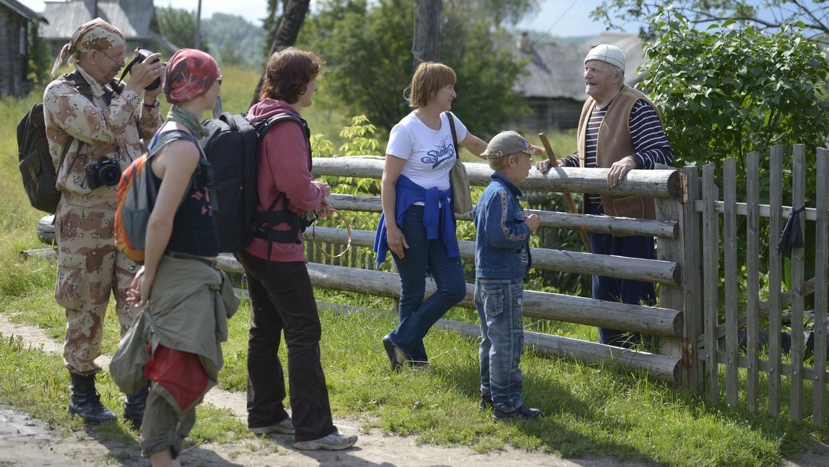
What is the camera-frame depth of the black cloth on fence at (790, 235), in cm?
448.8
